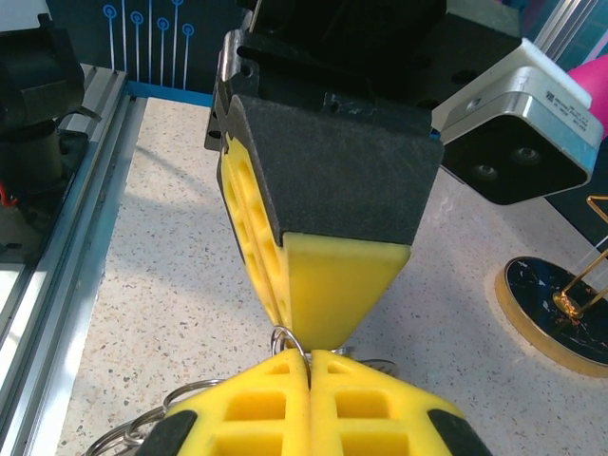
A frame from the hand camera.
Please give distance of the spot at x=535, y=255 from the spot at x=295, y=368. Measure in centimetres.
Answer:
56.2 centimetres
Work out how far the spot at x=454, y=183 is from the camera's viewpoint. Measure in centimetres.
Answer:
63.0 centimetres
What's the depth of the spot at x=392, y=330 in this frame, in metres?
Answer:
0.356 metres
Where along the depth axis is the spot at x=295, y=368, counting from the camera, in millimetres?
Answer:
80 millimetres
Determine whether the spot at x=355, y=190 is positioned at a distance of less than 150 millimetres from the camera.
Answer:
Yes
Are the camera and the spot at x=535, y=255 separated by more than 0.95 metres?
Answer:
No
